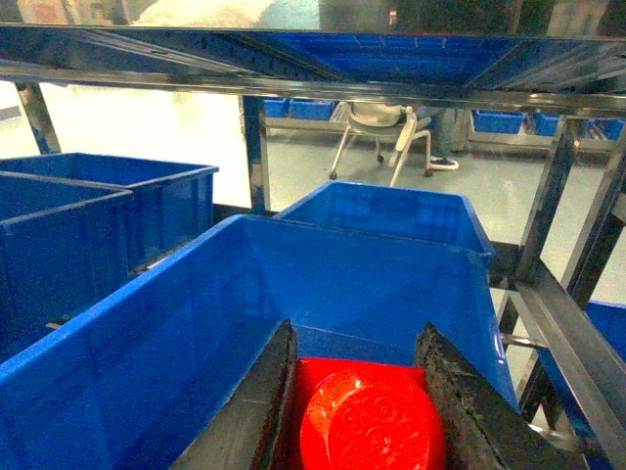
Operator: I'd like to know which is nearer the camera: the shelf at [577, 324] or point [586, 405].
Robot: point [586, 405]
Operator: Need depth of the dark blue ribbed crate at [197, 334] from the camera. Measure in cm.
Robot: 46.6
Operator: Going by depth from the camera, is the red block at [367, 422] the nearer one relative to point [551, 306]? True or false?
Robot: true
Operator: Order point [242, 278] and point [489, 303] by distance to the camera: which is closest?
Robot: point [489, 303]
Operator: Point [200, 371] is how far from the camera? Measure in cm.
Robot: 48.3
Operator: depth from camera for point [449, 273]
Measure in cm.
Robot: 49.2
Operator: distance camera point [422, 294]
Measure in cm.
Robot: 51.2
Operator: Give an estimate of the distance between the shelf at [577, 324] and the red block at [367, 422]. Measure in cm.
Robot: 70.3
